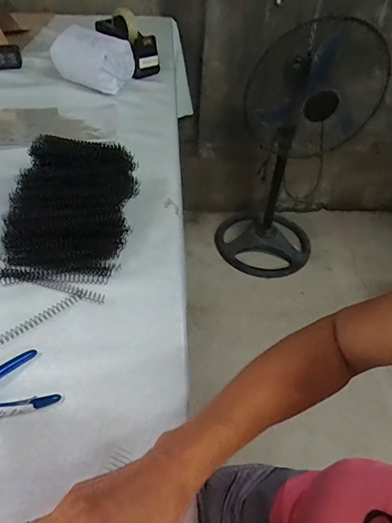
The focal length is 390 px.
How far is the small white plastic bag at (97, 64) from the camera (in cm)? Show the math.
Edges: (51, 45), (133, 73)
True size ≈ 21.3 cm
Size in pixels = √((133 - 51)² + (73 - 45)²) = 87 px
Distance = focal length × true size / size in pixels = 390 × 21.3 / 87 = 95.5 cm
